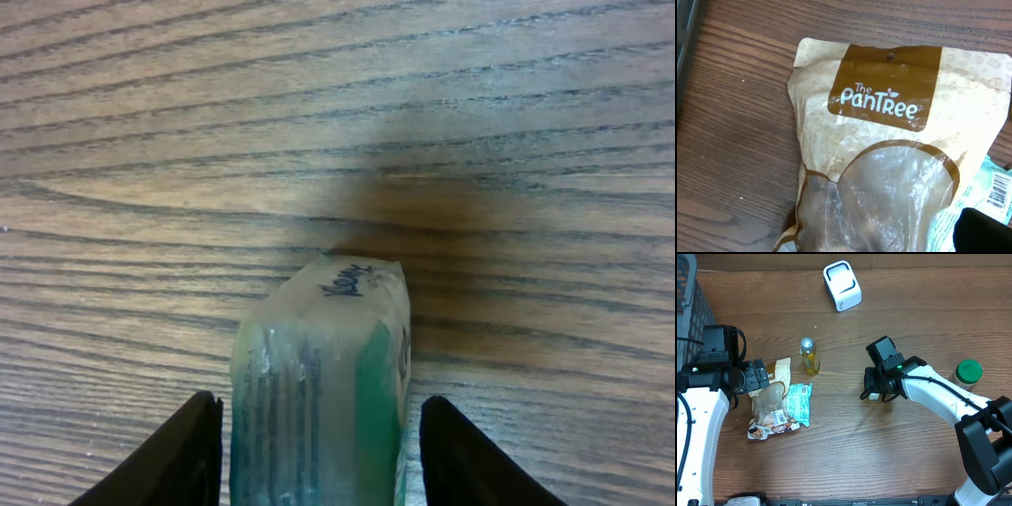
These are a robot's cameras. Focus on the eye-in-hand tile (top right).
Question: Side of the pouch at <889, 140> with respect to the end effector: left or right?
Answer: right

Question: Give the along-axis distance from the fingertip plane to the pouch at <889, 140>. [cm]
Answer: It's 10.3cm.

